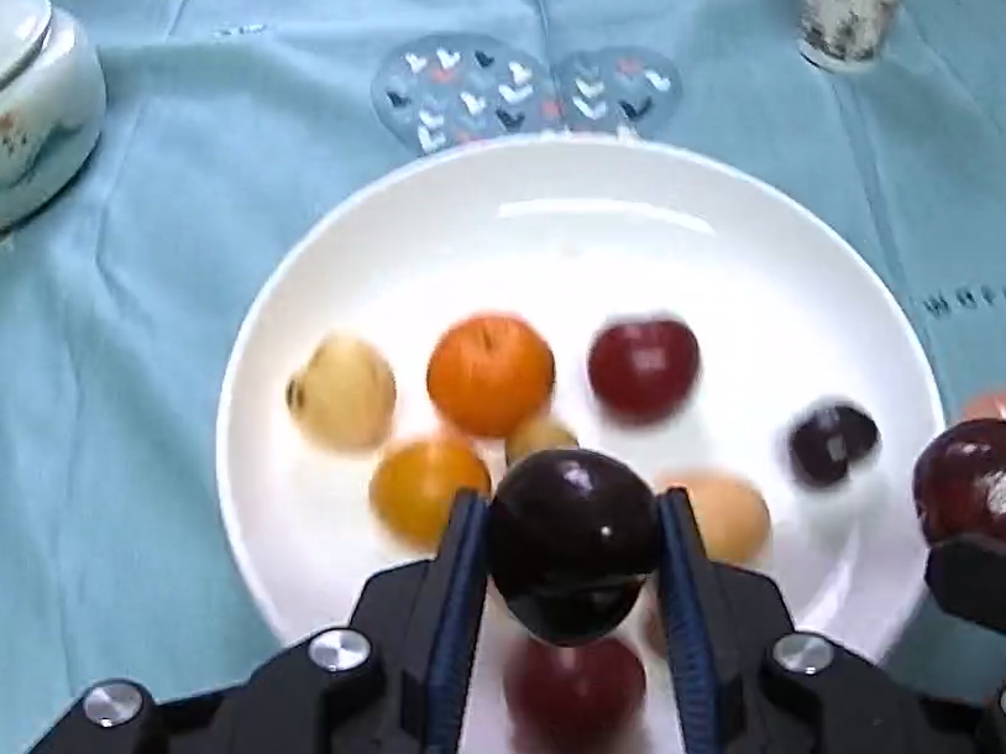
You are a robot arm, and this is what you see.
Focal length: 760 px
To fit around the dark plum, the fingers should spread 26mm.
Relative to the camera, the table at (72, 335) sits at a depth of 274mm.
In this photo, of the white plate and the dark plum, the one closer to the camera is the dark plum.
